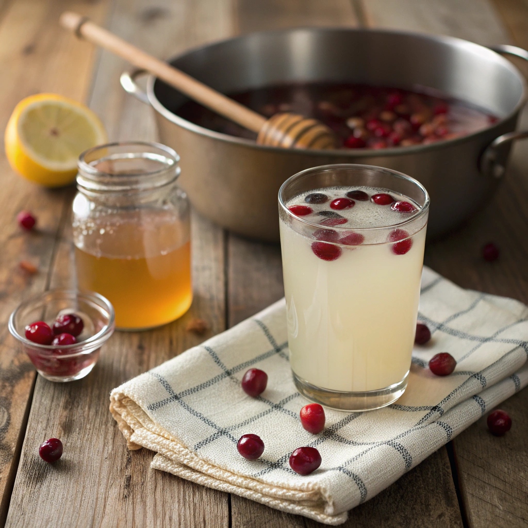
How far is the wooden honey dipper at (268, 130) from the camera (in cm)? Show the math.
Edges: (60, 22), (336, 146)
True span: about 21.1 cm
Span in the image = sqrt((336 - 60)^2 + (146 - 22)^2) = 303 px
Focal length: about 1530 px
Depth = focal length * true span / span in the image = 1530 * 21.1 / 303 = 106.5 cm
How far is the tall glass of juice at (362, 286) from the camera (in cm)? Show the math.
Edges: (353, 164), (353, 410)
True span: about 13.8 cm
Span in the image = 410 - 164 = 246 px
Depth = focal length * true span / span in the image = 1530 * 13.8 / 246 = 85.8 cm
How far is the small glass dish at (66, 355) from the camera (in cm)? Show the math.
Edges: (8, 328), (114, 328)
True span: about 6.5 cm
Span in the image = 114 - 8 = 106 px
Depth = focal length * true span / span in the image = 1530 * 6.5 / 106 = 93.8 cm
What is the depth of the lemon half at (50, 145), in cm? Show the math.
Edges: (5, 140), (107, 140)
True span: about 7.5 cm
Span in the image = 107 - 5 = 102 px
Depth = focal length * true span / span in the image = 1530 * 7.5 / 102 = 112.5 cm
